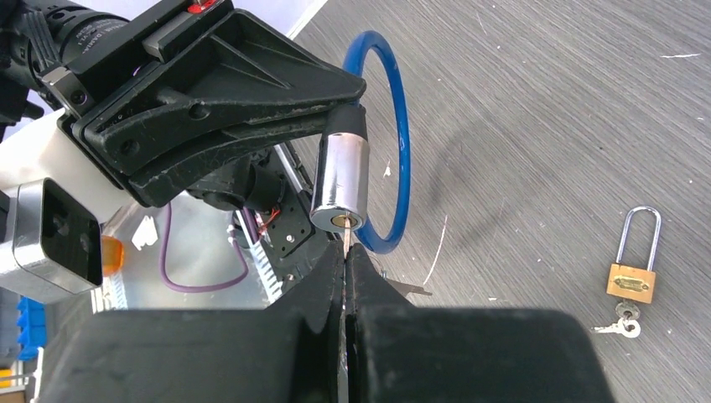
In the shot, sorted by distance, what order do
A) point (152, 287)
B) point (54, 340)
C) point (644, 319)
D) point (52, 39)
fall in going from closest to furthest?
point (52, 39)
point (644, 319)
point (152, 287)
point (54, 340)

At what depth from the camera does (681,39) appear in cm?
31.7

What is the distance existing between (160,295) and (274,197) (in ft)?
1.07

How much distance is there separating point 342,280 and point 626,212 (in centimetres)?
32.0

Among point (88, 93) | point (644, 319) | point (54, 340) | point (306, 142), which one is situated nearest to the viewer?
point (88, 93)

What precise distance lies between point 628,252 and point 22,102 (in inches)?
18.03

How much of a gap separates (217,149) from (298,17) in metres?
0.55

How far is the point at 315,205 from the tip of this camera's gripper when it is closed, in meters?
0.02

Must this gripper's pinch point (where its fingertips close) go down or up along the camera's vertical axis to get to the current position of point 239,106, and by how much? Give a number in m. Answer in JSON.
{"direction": "up", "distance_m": 0.064}

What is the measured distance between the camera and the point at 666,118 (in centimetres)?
31.0

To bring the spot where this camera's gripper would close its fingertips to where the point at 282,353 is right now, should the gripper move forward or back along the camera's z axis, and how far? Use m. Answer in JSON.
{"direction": "back", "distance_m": 0.113}

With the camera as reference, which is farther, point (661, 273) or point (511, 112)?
point (511, 112)

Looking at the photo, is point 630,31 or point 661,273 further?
point 630,31

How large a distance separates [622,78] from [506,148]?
116mm

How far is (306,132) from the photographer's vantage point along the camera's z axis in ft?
0.63

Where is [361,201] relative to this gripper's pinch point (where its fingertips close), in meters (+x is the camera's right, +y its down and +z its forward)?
(0.008, -0.020, 0.007)

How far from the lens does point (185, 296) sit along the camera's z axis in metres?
0.62

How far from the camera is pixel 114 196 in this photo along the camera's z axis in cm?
18.1

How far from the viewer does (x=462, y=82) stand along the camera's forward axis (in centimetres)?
42.2

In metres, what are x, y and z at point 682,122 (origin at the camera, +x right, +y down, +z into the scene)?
(0.281, -0.071, 0.304)

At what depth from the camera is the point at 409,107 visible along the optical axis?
45.5 centimetres

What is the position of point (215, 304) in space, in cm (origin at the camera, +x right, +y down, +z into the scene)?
(-21.4, 15.5, 57.1)

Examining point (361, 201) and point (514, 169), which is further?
point (514, 169)

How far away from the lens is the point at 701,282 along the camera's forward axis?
0.908 feet

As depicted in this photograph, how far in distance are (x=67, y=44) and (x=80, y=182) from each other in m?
0.07

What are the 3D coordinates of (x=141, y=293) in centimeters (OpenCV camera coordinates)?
(-40.4, 16.8, 69.3)

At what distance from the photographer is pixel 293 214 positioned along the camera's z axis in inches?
20.16
